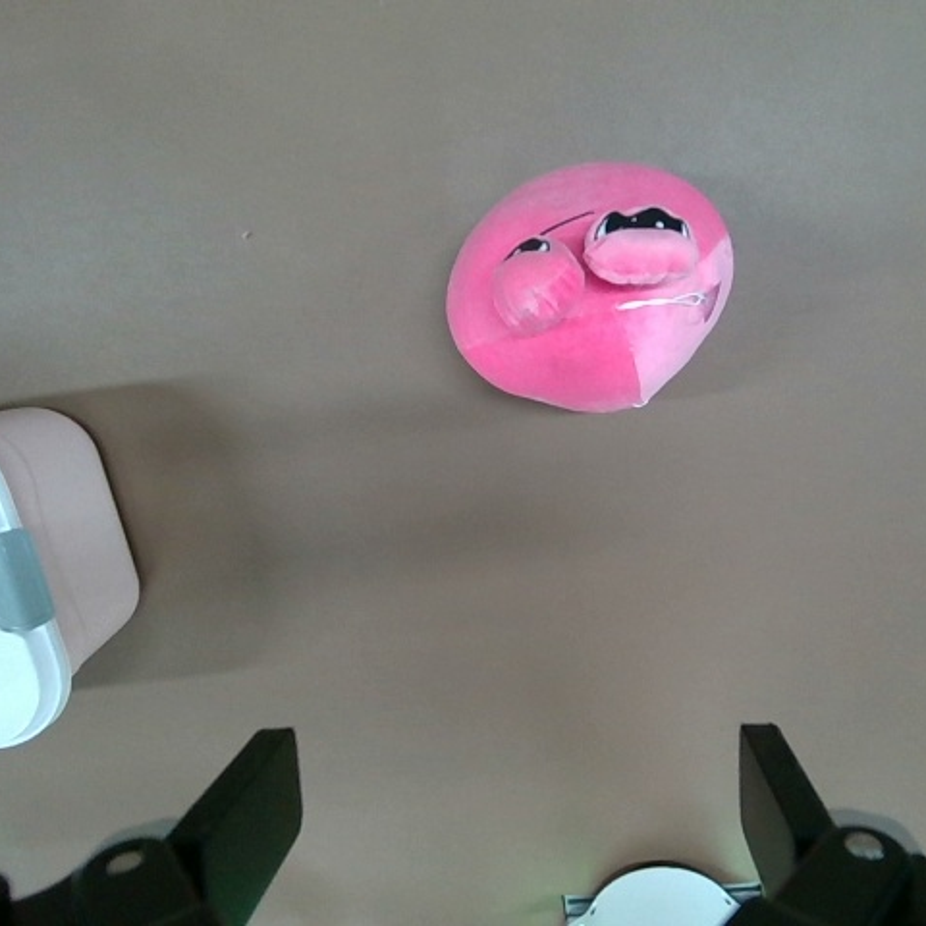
left or right for the toy Relative to the gripper, the toy is on the right.
In the wrist camera's image, what's the vertical gap between the toy and the gripper's pointing direction, in metres? Roughly is fine. In the end effector's frame, the toy's up/down displacement from the approach line is 0.13 m up.
